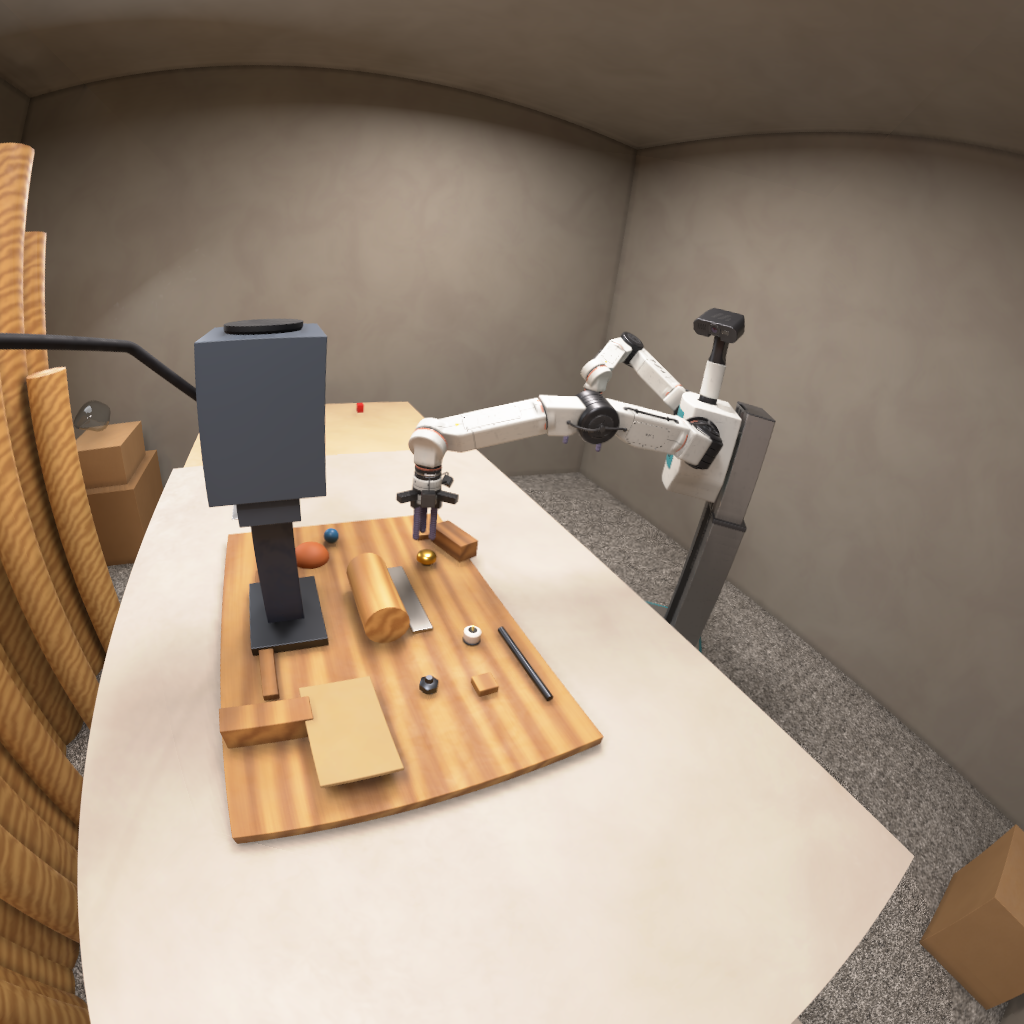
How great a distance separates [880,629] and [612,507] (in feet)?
7.103

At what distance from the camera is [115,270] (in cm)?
176.1

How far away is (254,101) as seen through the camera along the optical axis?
1.660m

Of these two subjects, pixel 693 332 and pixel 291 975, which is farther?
pixel 693 332

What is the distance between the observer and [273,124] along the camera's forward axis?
180.1 centimetres

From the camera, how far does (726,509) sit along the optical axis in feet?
4.638

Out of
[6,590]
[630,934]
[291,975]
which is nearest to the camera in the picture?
[291,975]

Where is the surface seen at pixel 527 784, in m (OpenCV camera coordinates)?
(0.026, 0.450, 0.676)

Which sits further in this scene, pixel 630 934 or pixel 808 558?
pixel 808 558

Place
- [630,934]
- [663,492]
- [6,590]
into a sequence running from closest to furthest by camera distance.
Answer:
1. [630,934]
2. [6,590]
3. [663,492]

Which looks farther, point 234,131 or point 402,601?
point 234,131

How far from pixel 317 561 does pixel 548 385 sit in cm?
283.9

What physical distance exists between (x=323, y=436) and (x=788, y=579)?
2607 millimetres

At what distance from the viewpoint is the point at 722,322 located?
1216 mm

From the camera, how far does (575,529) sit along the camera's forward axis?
10.299 ft

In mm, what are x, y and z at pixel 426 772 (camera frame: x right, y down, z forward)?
(-135, 411, 646)

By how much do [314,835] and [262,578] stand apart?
482 mm

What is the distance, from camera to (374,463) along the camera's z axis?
1776mm

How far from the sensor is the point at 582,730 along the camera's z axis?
0.765 meters

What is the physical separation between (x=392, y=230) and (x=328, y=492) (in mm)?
1980

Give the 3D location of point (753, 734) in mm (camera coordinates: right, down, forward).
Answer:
(503, 463, 799)

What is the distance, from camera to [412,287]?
2739mm

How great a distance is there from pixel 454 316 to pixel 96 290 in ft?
7.924
